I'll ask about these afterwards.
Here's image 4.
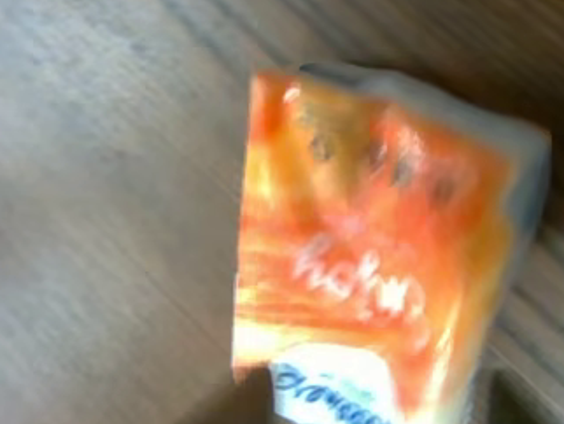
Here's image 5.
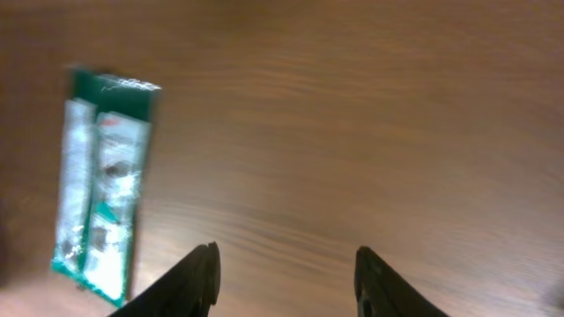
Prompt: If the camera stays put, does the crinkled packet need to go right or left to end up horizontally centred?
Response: Right

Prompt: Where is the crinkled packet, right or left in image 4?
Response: Right

